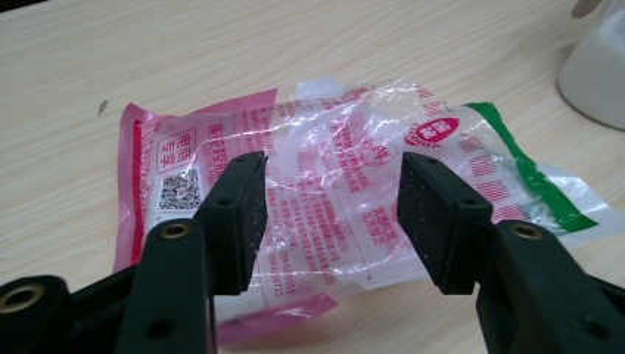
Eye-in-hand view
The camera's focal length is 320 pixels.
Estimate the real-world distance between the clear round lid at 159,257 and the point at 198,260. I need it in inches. no clear round lid in this image
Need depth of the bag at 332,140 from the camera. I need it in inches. 6.8
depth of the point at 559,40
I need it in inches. 10.6
